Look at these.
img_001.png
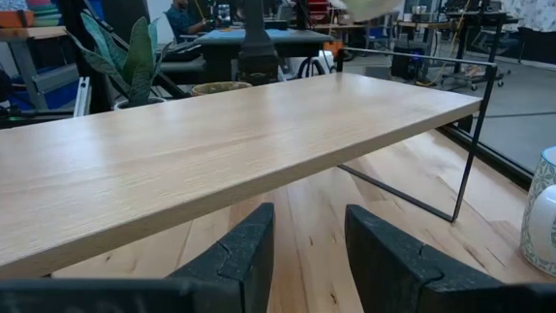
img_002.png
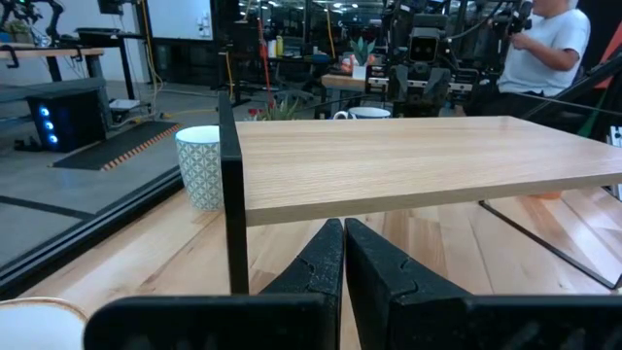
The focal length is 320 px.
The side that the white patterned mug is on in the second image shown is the left.
